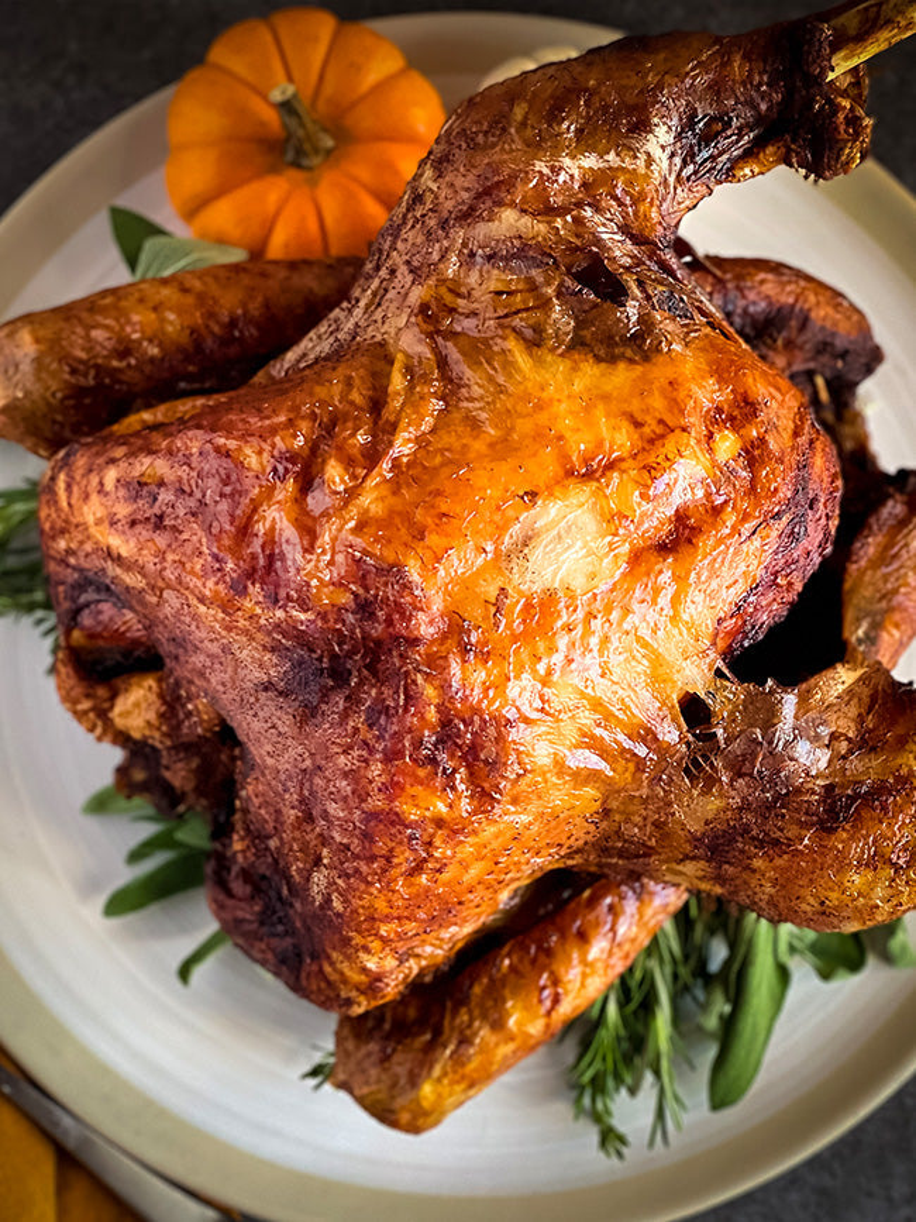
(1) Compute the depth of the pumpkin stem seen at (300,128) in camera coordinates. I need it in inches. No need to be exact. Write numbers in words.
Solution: twenty-one inches
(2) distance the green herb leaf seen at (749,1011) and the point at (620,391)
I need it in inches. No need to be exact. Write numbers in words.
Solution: nine inches
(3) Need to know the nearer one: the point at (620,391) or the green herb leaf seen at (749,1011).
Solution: the point at (620,391)
